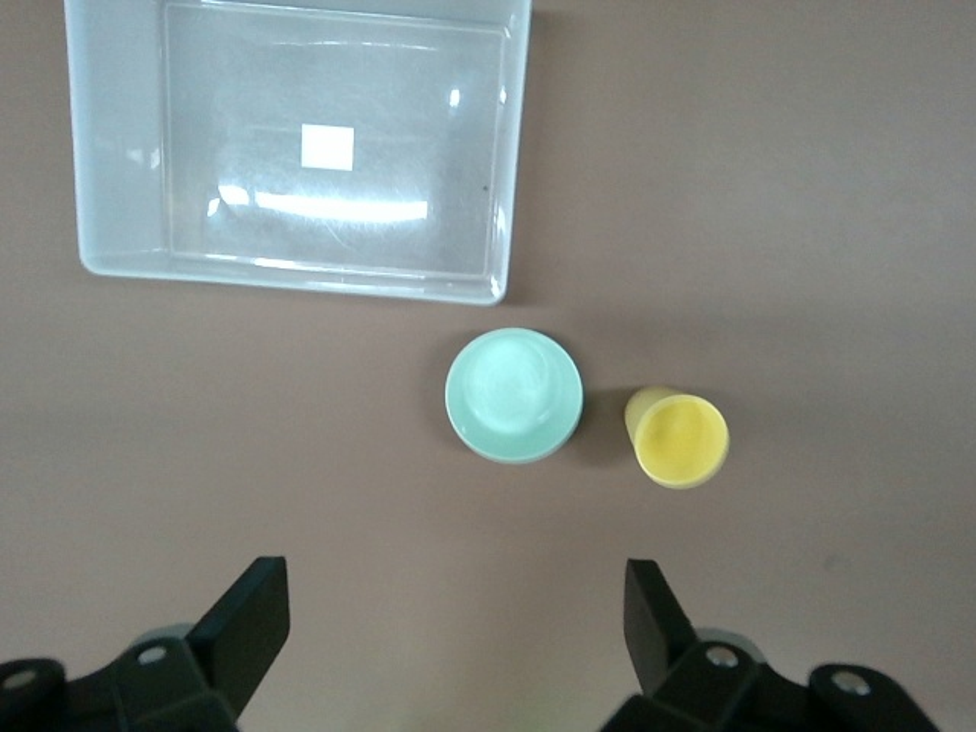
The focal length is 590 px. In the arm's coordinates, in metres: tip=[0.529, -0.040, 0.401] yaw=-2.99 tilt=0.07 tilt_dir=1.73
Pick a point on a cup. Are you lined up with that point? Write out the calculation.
Cup: pixel (679, 433)
Going straight down, the gripper lands at: (481, 372)
Error right in the image ~ 0.173 m
Error up in the image ~ -0.050 m
Image right, in the arm's axes = (cos(yaw), sin(yaw)) = (cos(-2.99), sin(-2.99)) = (-0.989, -0.151)
Image up, in the arm's axes = (-sin(yaw), cos(yaw)) = (0.151, -0.989)
Move = error right * image right + error up * image up = 0.173 * (-0.989, -0.151) + (-0.050) * (0.151, -0.989) = (-0.179, 0.023) m
New position = tip + move = (0.529, -0.040) + (-0.179, 0.023) = (0.350, -0.017) m
Length of the move = sqrt((-0.179)**2 + 0.023**2) = 0.180 m
Lined up (within 0.02 m)? 0.180 >= 0.02, so no
